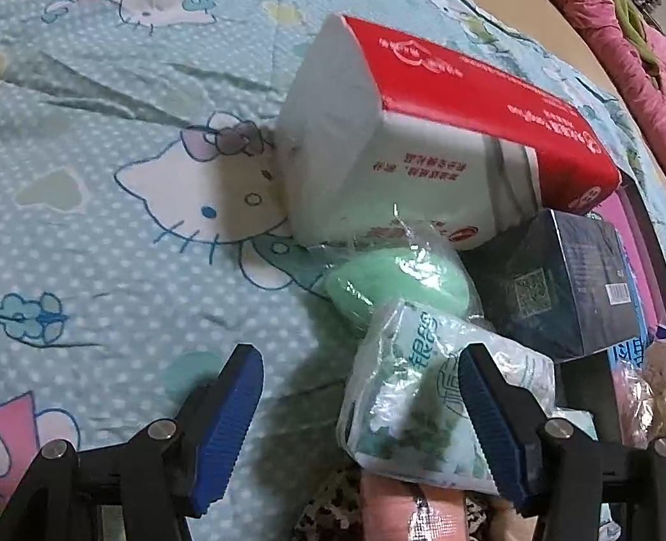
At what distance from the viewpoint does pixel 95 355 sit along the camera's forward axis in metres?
0.11

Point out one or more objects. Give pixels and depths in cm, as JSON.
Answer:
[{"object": "red-white tissue box", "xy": [445, 142], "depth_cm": 12.4}, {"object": "Hello Kitty sheet", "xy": [48, 199], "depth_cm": 12.4}, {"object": "green sponge", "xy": [400, 282], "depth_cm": 14.9}, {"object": "white-green tissue pack", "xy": [419, 398], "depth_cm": 11.3}, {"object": "dark blue box", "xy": [566, 289], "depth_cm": 15.4}]

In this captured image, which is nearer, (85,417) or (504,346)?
(85,417)

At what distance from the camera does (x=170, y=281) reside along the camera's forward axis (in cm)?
13.7

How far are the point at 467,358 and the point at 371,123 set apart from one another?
0.08 metres

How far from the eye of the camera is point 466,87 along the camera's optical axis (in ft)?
0.45

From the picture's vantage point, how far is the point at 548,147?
0.487 feet

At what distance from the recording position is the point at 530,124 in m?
0.15

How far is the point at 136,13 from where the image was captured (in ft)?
0.56

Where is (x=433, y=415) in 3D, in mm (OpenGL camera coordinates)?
(30, -45, -111)

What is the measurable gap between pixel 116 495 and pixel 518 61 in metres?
0.50

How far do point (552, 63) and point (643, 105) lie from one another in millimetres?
398

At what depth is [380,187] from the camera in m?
0.14

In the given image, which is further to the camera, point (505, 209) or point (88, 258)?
point (505, 209)

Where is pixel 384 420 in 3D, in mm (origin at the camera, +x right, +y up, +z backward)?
(14, -44, -108)

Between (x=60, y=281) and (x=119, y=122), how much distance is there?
8.0 cm

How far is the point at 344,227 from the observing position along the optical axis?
0.505 feet

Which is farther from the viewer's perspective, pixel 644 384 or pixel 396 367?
pixel 644 384
